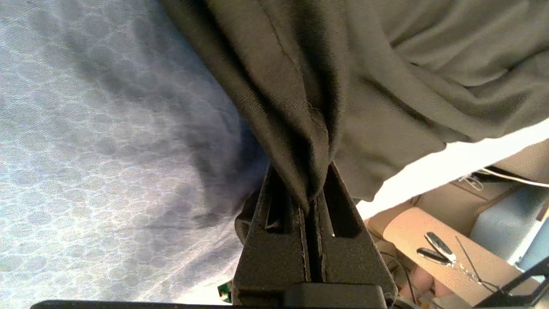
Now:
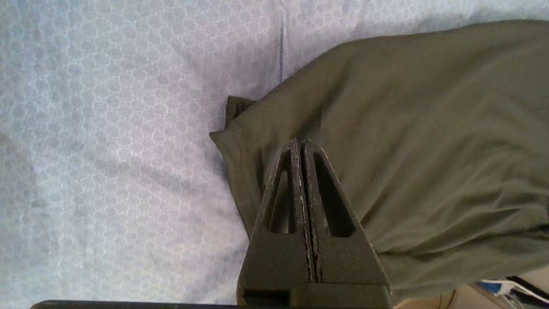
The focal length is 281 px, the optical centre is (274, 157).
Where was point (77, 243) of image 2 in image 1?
out of view
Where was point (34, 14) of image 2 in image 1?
out of view
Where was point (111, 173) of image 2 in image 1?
out of view
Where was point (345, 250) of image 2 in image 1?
on the gripper
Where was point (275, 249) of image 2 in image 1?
on the gripper
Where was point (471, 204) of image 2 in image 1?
[491, 80]
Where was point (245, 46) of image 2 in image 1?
out of view
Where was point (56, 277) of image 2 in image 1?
out of view
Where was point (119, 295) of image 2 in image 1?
out of view
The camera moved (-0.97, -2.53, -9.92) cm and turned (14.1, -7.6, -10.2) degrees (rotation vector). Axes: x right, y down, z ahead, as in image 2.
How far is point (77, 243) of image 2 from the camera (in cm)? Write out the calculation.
Match in image 1: out of view, so can't triangulate
Depth ~ 18.6 cm
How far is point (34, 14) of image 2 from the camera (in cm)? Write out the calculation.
Match in image 1: out of view, so can't triangulate
Depth ~ 15.3 cm
